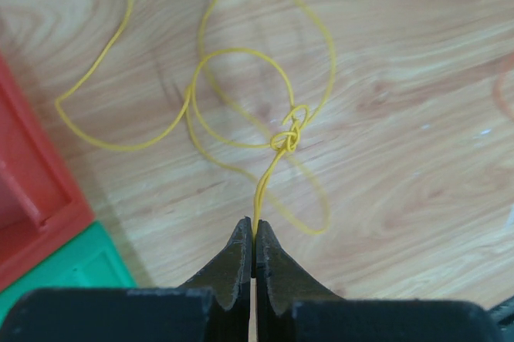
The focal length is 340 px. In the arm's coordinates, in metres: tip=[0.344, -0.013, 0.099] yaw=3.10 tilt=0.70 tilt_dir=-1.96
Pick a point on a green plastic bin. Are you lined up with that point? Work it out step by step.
Green plastic bin: at (84, 265)
Going straight down, the gripper lands at: (218, 183)
Error right in the image ≈ -0.080 m
Error up in the image ≈ -0.031 m
Image right, in the arm's axes = (cos(yaw), sin(yaw)) = (cos(3.10), sin(3.10)) = (-0.999, 0.042)
Image up, in the arm's axes = (-sin(yaw), cos(yaw)) = (-0.042, -0.999)
Move = error right × image right + error up × image up = -0.080 × (-0.999, 0.042) + (-0.031) × (-0.042, -0.999) = (0.081, 0.028) m
Goal = tip + move = (0.344, -0.013) + (0.081, 0.028) = (0.425, 0.015) m
Length of the move = √(0.081² + 0.028²) = 0.086 m
Lined up (within 0.02 m)? 0.086 ≥ 0.02, so no
